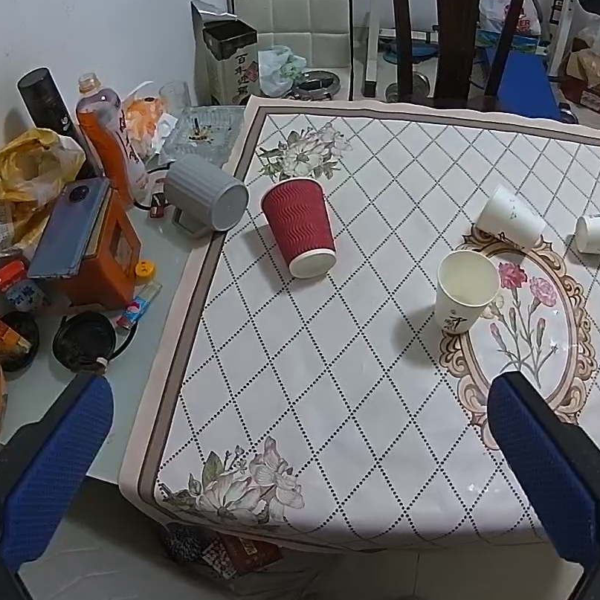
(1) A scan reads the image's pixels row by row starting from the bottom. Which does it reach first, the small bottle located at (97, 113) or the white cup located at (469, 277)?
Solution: the white cup
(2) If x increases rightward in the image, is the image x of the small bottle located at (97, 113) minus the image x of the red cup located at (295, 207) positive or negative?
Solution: negative
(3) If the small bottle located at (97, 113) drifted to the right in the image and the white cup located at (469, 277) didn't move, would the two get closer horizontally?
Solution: yes
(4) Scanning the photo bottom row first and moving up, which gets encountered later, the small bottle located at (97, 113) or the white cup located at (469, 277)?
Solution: the small bottle
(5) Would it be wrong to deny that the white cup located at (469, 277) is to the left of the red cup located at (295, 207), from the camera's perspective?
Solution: no
